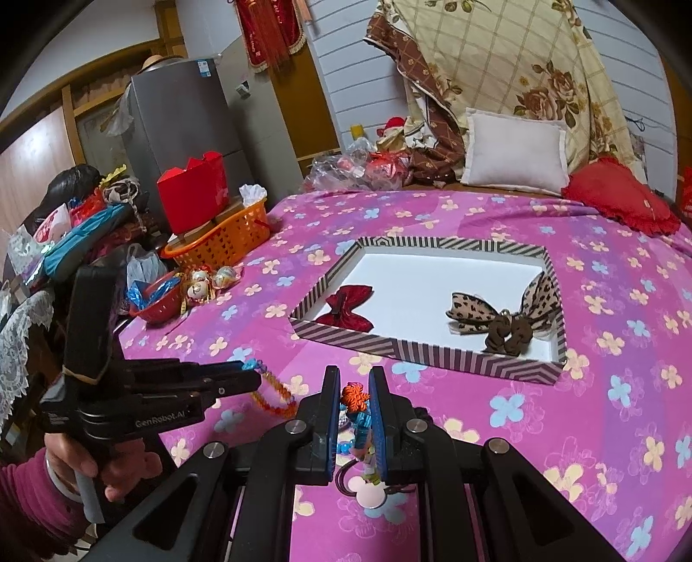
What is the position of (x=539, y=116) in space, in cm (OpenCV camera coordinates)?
(74.1, -73.7, 62.6)

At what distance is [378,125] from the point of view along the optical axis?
1.07 metres

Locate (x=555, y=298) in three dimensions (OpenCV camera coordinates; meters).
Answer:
(0.230, -0.010, 0.232)

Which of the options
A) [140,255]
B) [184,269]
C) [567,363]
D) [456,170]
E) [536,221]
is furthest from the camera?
[140,255]

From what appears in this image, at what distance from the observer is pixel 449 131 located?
31.92 inches

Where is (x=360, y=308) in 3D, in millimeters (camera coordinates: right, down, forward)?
(17, 2, 375)

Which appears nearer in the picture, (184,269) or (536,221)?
(536,221)

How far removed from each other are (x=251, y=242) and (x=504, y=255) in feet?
2.02

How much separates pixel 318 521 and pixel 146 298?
634 millimetres

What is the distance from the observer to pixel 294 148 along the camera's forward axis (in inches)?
54.73

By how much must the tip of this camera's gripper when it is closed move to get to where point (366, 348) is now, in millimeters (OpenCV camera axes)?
(19, 10, 173)

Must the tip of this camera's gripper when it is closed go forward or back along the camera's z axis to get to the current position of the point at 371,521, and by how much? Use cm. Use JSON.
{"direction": "forward", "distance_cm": 3.4}

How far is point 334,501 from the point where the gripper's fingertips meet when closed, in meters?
0.14

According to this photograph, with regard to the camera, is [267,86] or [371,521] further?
[267,86]

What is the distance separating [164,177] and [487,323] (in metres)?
0.72

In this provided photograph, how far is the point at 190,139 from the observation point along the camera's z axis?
1013mm

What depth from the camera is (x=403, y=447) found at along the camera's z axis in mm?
72

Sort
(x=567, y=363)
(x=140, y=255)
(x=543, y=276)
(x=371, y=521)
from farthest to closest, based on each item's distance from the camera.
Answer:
(x=140, y=255) → (x=543, y=276) → (x=567, y=363) → (x=371, y=521)

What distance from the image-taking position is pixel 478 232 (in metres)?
0.47

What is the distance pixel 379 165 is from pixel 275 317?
0.81 m

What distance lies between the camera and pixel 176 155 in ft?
3.21

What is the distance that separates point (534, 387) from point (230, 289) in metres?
0.57

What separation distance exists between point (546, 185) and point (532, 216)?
36.4 cm

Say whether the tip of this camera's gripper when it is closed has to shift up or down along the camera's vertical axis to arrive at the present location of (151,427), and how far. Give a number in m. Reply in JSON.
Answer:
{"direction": "down", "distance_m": 0.032}

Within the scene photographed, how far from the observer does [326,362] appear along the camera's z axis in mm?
318

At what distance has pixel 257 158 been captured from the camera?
1607mm

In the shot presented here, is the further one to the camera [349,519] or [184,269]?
[184,269]
